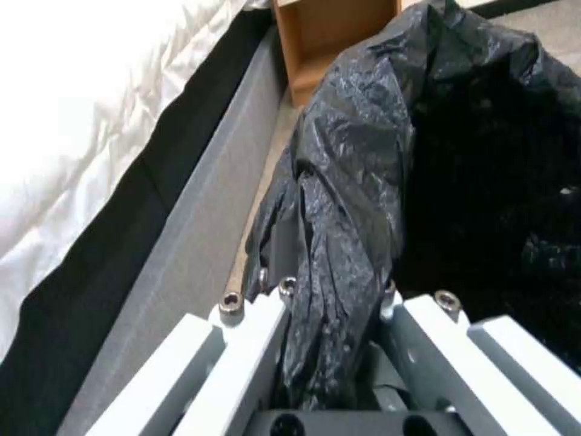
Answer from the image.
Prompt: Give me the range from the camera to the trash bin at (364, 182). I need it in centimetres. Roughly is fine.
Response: 11 centimetres

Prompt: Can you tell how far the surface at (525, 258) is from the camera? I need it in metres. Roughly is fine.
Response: 0.19 metres

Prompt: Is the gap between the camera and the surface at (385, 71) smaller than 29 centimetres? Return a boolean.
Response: True

